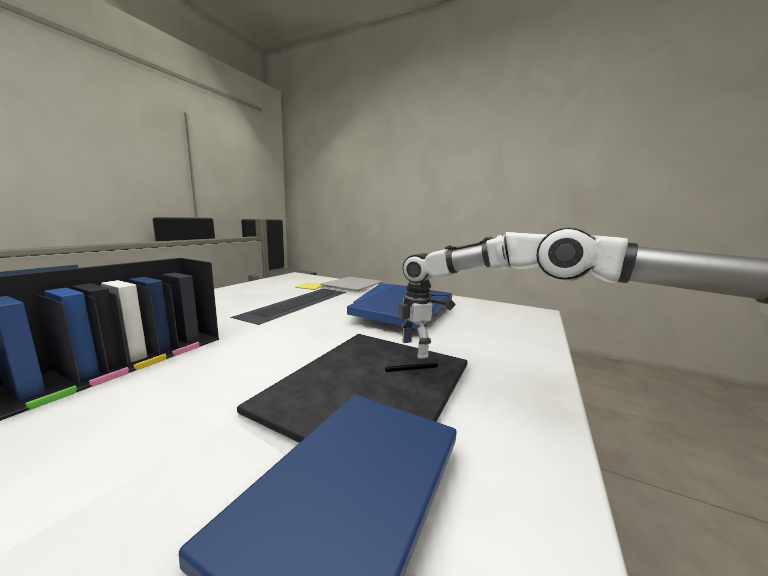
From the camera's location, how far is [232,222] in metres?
3.158

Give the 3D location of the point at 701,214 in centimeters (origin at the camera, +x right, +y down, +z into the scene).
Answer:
(231.9, -53.7, 219.8)

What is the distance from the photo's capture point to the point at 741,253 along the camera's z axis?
84.47 inches

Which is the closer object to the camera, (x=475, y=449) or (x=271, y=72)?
(x=475, y=449)

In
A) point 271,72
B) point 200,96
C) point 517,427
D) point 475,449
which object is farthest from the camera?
point 271,72

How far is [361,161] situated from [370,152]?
140mm

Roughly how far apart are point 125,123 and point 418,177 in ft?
7.976

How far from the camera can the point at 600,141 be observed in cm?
237.3

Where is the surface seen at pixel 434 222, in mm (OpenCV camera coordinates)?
(517, -671, 3084)

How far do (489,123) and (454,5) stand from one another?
1.057 meters

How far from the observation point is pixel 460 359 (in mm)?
877

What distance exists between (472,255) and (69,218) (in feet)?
9.036

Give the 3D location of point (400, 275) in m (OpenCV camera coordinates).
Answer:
(0.185, -0.140, 3.369)

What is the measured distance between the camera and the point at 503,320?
51.01 inches

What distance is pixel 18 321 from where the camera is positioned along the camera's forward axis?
0.616 meters

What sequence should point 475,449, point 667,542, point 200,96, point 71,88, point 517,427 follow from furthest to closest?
point 200,96
point 71,88
point 667,542
point 517,427
point 475,449

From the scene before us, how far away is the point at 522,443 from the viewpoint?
1.909ft

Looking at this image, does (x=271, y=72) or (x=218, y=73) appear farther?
(x=271, y=72)

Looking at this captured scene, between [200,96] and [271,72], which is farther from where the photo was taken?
[271,72]

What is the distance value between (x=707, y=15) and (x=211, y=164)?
3953 millimetres

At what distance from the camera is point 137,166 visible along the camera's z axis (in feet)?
7.734

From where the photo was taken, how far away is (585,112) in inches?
93.70

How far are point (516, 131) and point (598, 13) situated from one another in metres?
0.896
